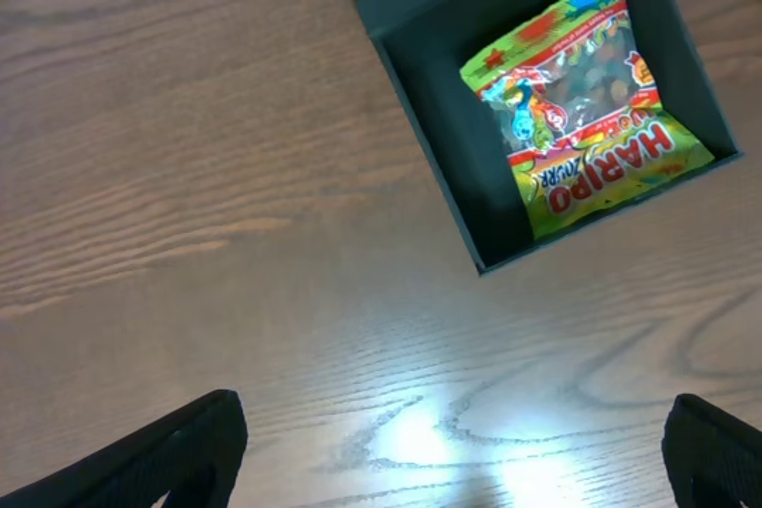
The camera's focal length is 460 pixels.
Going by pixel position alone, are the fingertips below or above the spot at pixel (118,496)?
above
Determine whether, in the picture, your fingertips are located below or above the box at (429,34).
below
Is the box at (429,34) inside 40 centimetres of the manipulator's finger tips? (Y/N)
Y
